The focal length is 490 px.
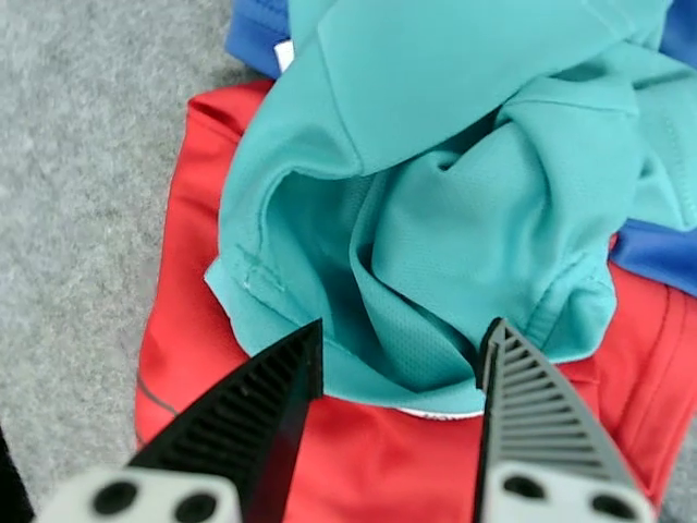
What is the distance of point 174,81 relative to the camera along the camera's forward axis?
7.94 inches

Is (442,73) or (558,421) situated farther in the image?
(442,73)

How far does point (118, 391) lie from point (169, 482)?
5.32 inches

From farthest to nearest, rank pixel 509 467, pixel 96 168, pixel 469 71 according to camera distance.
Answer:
pixel 96 168
pixel 469 71
pixel 509 467

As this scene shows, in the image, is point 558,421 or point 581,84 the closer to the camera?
point 558,421

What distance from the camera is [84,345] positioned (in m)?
0.195

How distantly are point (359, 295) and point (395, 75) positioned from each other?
0.066 meters

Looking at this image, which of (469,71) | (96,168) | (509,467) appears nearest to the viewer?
(509,467)

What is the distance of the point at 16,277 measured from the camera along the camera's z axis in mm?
200

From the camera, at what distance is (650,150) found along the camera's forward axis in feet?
0.437

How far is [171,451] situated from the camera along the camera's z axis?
83mm

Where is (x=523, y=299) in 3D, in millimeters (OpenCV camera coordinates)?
(53, 11, 148)

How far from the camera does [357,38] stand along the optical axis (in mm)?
127

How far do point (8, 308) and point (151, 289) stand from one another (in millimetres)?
60

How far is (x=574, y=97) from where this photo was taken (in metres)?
0.127

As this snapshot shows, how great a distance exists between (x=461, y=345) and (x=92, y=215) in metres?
0.154

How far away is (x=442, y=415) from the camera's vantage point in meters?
0.145

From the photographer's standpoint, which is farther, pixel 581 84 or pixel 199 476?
pixel 581 84

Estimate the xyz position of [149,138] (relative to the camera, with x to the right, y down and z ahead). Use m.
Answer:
(-0.081, -0.050, 0.201)

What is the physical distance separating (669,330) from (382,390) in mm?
101

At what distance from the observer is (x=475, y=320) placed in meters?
0.147

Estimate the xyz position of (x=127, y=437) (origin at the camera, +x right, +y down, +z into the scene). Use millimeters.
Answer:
(-85, 67, 190)

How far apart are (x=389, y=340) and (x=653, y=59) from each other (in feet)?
0.353
